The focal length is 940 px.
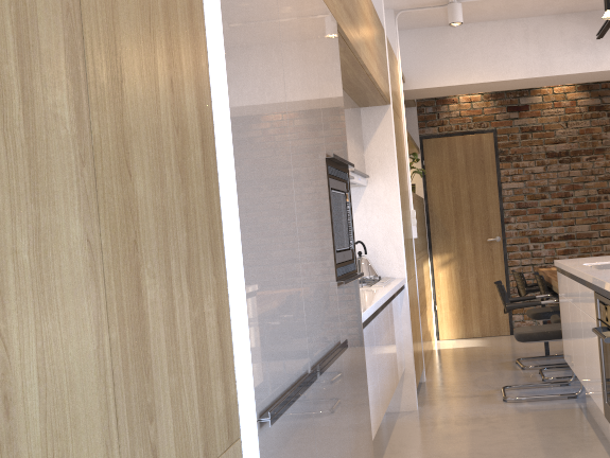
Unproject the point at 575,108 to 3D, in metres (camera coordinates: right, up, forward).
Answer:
(2.76, 1.23, 9.41)

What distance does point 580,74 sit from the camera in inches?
307

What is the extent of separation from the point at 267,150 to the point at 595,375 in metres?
2.66

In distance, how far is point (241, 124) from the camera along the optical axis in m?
1.90

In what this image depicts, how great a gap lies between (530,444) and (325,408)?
257 cm

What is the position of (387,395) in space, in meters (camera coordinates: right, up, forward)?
(0.42, -0.85, 4.78)

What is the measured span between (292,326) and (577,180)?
774cm

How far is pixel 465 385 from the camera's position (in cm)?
681

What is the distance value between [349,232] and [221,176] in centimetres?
178

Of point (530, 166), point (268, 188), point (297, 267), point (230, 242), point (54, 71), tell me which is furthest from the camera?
point (530, 166)

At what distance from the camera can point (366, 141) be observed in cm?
610

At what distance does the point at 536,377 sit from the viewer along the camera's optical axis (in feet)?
22.4

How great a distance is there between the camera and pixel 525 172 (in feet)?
31.2

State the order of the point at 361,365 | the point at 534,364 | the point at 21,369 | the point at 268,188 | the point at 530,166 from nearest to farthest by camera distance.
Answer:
the point at 21,369
the point at 268,188
the point at 361,365
the point at 534,364
the point at 530,166

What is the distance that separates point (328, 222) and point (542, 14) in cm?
541

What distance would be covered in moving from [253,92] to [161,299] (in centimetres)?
81

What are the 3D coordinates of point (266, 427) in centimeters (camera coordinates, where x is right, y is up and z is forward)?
(-8, -40, 189)

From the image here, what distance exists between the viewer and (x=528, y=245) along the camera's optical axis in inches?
374

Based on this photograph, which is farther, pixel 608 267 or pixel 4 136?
pixel 608 267

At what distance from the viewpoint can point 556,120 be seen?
944 cm

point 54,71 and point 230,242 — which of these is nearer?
point 54,71

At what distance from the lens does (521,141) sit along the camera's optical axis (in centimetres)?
951

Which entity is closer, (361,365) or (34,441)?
(34,441)
